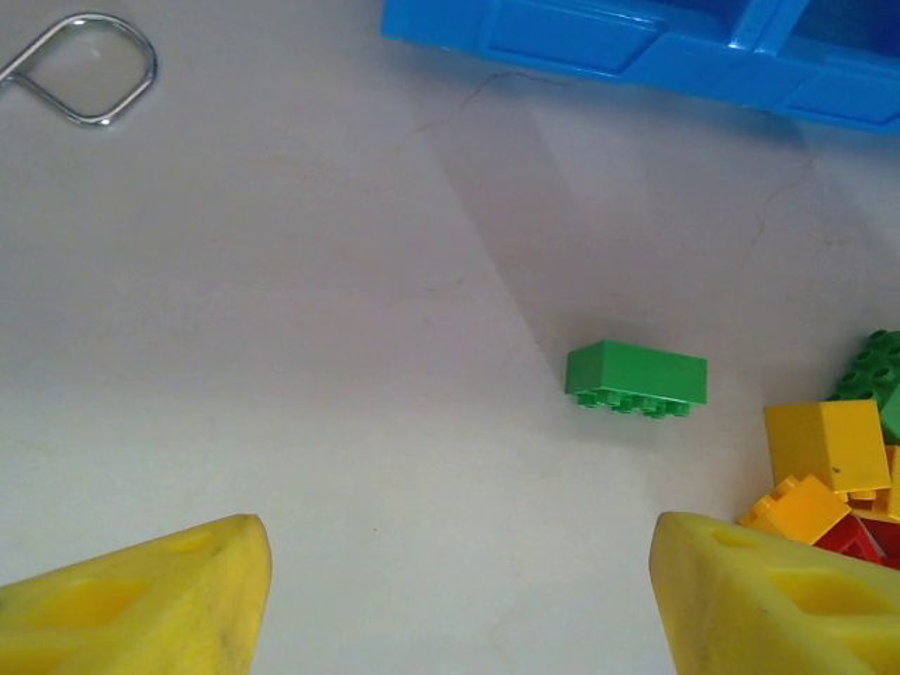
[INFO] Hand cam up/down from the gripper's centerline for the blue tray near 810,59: up
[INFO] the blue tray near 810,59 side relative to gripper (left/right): right
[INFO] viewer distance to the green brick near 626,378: 21 centimetres
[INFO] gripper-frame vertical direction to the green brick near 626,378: down
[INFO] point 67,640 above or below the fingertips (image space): below
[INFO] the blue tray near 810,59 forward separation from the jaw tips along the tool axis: 20 centimetres
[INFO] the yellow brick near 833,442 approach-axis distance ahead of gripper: 12 centimetres
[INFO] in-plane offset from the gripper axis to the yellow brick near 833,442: 16 centimetres to the right; 7 centimetres down
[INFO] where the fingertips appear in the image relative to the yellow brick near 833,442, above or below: below
